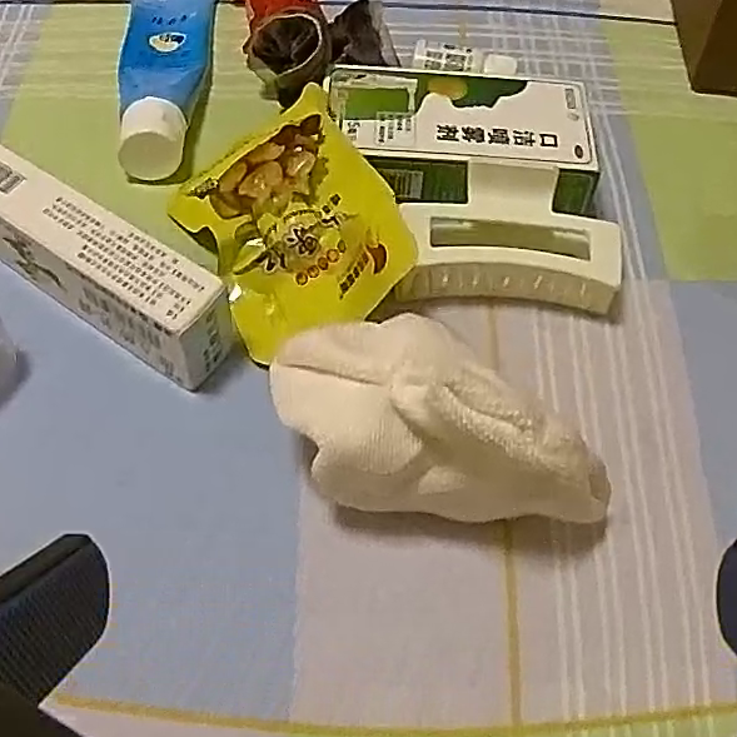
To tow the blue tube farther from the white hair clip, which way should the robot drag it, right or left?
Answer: Left.
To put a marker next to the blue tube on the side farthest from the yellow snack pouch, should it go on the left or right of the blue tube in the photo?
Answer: Left.
